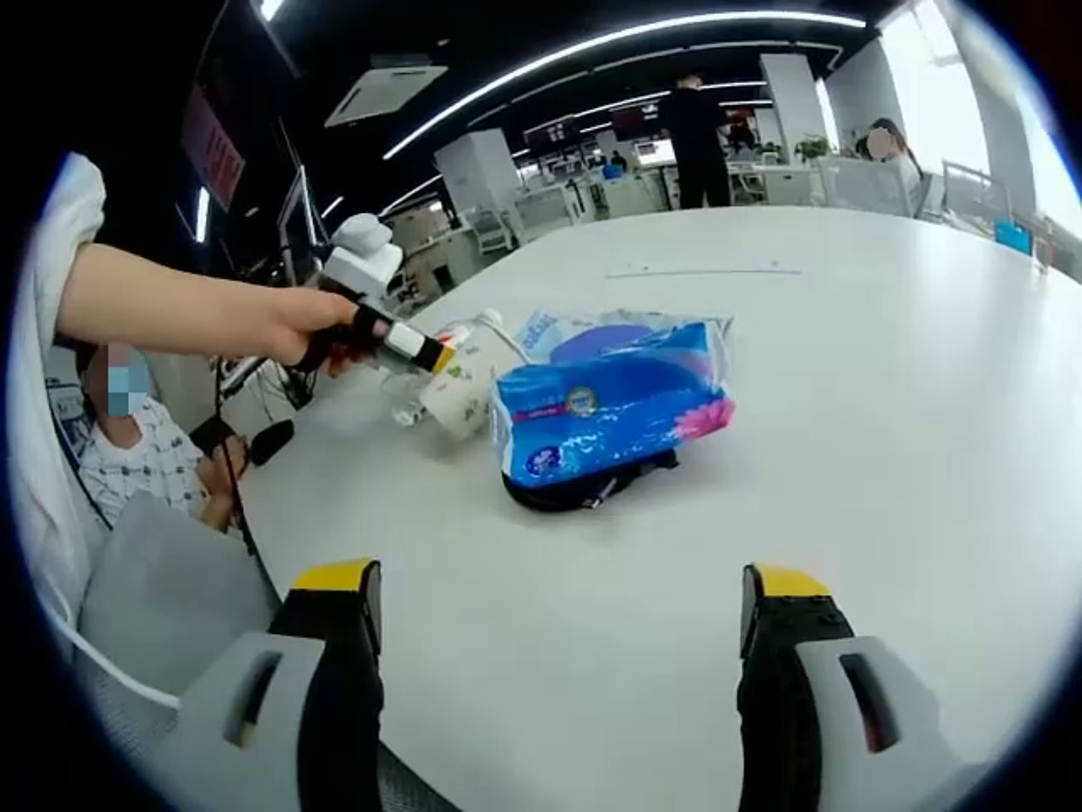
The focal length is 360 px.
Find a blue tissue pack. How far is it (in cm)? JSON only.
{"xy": [617, 406], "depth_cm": 20.6}
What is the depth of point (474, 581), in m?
0.18
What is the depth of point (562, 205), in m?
2.52
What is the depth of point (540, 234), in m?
2.73
